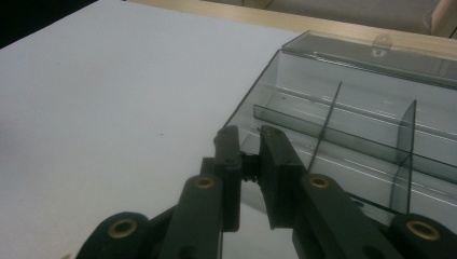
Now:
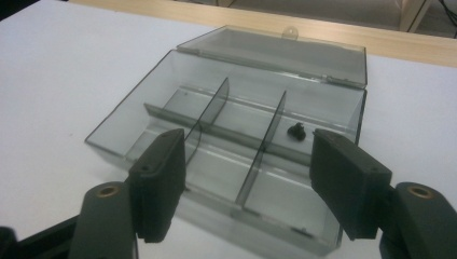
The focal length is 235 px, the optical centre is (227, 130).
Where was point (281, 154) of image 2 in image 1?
[425, 169]
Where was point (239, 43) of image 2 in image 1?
[332, 48]
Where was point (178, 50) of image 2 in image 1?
[285, 50]
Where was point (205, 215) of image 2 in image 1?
hidden
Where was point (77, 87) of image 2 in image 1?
[157, 85]
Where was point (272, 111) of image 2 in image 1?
[389, 121]
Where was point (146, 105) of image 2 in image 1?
[256, 106]
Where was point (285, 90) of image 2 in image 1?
[414, 99]
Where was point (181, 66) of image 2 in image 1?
[284, 67]
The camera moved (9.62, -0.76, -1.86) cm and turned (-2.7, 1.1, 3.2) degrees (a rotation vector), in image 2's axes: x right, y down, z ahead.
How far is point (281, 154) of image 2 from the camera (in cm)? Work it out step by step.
In image 1: (425, 169)
Lens distortion: small
Corrected for the turn = (425, 169) rotated by (2.7, -1.1, -3.2) degrees = (418, 146)
Shift in x = 418 - 281 = 137 px
Pixels from centre = 418 - 227 = 191 px
Depth = (focal length · move right - pixels from centre · move ahead) / shift = (235 · 9.62 - 191 · (-1.86)) / 137 = (2260.7 - (-355.26)) / 137 = 2615.96 / 137 = 19.1 cm
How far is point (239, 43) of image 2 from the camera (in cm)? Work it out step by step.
In image 1: (332, 48)
Lens distortion: small
Corrected for the turn = (332, 48) rotated by (2.7, -1.1, -3.2) degrees = (323, 30)
Shift in x = 323 - 239 = 84 px
Pixels from centre = 323 - 227 = 96 px
Depth = (focal length · move right - pixels from centre · move ahead) / shift = (235 · 9.62 - 96 · (-1.86)) / 84 = (2260.7 - (-178.56)) / 84 = 2439.26 / 84 = 29.0 cm
